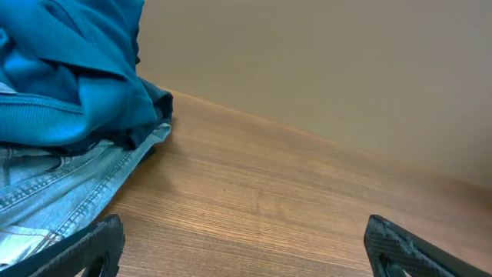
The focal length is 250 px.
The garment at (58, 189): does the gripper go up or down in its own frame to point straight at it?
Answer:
down
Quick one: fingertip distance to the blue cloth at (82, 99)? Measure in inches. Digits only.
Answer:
7.0
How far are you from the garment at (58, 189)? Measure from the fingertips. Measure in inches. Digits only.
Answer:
9.3
